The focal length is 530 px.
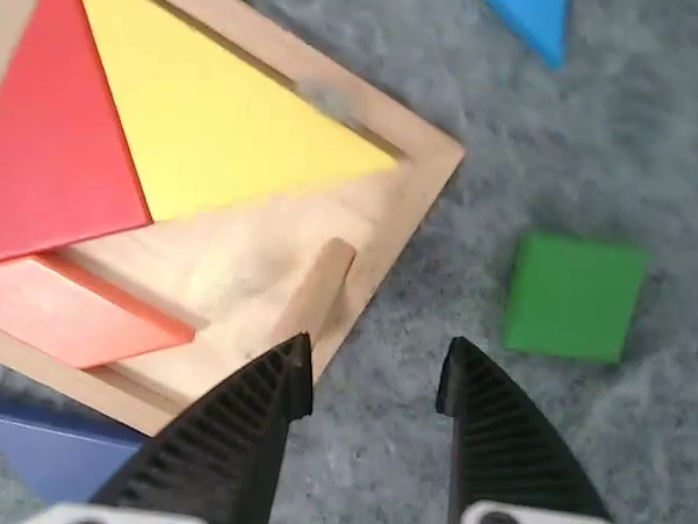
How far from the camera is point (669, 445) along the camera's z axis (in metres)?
0.17

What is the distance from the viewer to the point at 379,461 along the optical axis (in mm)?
176

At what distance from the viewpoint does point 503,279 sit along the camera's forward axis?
0.16 metres

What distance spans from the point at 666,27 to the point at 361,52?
0.269 ft

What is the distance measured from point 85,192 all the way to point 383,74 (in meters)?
0.09

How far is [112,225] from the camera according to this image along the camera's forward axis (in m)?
0.14

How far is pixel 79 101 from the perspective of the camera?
13.8 centimetres

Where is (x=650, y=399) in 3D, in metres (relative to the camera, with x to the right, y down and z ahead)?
(0.096, 0.044, 0.171)

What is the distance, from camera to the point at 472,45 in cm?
14.4

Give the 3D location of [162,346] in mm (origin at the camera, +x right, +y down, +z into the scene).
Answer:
(-56, 25, 156)

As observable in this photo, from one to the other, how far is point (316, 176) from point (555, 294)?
0.249 ft

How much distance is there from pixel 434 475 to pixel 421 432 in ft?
0.06

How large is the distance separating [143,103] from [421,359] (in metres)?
0.11

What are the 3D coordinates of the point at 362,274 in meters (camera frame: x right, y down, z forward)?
(0.004, 0.004, 0.154)

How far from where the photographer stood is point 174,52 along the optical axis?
0.14 meters

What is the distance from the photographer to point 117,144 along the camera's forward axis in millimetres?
140

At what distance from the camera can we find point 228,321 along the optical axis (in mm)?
162

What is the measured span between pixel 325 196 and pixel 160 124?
0.05 metres
